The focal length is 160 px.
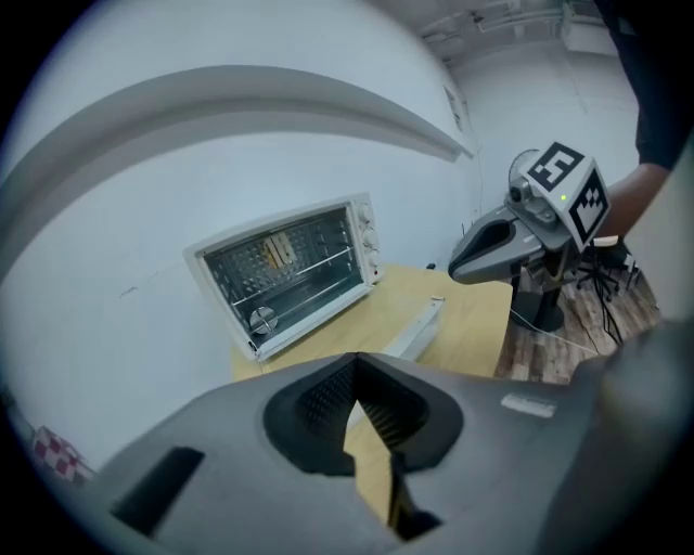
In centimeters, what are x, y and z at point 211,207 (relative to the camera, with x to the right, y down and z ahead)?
(-42.8, -21.1, 39.2)

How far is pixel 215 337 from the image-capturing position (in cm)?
43.8

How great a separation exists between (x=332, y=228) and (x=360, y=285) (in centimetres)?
18.7

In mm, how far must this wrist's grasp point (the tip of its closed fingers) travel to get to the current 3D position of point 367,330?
248

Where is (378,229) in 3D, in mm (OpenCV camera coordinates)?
(154, -259, 877)

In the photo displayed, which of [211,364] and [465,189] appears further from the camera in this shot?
[465,189]

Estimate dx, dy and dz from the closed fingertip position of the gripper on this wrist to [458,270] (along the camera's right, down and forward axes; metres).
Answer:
(0.116, -0.060, 0.060)

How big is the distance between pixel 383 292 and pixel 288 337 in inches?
11.07

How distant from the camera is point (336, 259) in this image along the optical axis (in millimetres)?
518

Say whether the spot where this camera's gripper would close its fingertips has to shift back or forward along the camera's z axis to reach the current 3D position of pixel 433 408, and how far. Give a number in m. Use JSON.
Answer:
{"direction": "back", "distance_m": 0.065}

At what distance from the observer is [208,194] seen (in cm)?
37.7

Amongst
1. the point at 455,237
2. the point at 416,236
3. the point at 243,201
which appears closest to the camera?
the point at 243,201

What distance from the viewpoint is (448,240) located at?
159.6 cm

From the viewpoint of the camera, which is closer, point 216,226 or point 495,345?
point 495,345

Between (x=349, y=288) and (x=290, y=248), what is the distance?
0.203m

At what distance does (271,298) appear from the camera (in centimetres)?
52.4

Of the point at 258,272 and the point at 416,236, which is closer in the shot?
the point at 258,272

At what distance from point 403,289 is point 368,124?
92.0 centimetres

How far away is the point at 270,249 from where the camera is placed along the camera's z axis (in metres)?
0.406

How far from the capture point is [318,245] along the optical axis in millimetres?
575

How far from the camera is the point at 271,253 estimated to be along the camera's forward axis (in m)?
0.408

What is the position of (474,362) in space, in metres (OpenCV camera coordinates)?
(0.200, 0.141, 0.210)

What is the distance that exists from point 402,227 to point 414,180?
1.299 feet

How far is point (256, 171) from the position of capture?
1.491 ft

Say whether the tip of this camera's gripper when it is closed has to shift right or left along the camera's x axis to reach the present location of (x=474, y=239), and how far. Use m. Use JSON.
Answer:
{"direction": "right", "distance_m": 0.152}

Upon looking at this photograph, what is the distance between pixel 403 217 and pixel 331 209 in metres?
0.789

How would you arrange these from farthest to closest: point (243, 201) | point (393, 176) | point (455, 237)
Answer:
point (455, 237), point (393, 176), point (243, 201)
